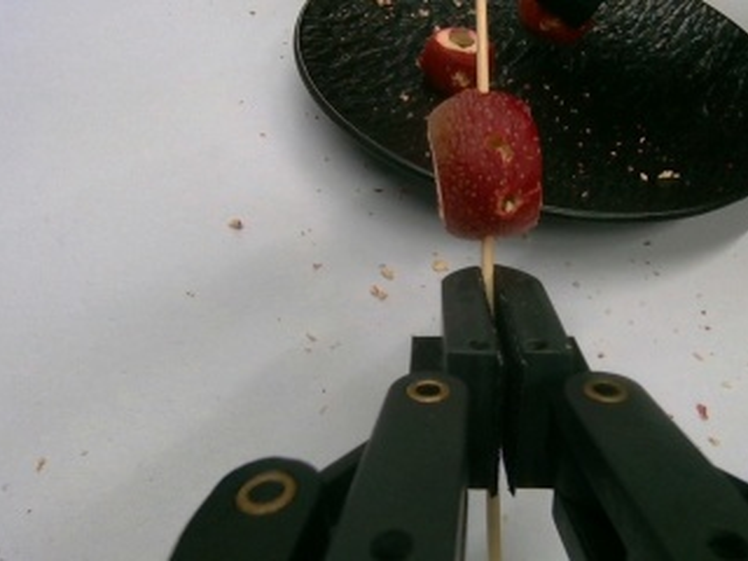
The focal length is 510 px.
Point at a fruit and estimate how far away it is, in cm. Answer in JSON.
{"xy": [480, 122], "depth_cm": 8.1}
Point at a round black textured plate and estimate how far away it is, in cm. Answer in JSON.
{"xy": [660, 99], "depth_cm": 22.0}
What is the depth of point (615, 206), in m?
0.159
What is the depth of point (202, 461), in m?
0.123
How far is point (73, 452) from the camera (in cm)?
12.1
